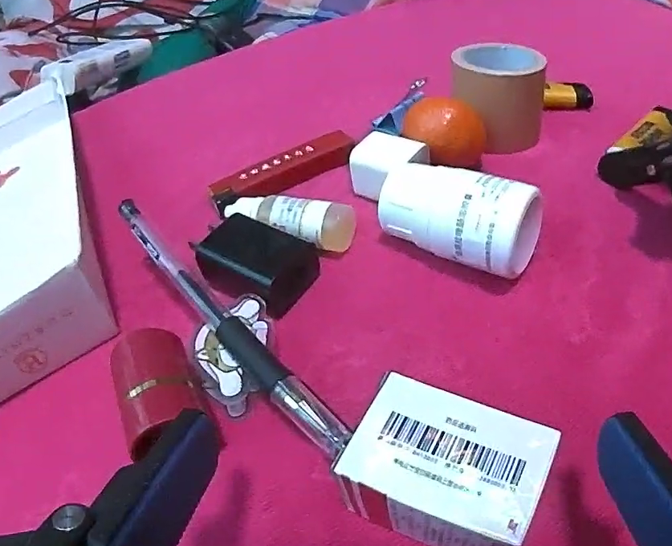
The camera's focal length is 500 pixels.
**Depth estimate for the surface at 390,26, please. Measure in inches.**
16.7 inches

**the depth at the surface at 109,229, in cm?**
25.3 centimetres

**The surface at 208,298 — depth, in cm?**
17.9 centimetres

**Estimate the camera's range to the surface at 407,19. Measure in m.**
0.433 metres

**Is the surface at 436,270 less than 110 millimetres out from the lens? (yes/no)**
no

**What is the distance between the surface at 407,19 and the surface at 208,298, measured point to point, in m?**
0.376 metres

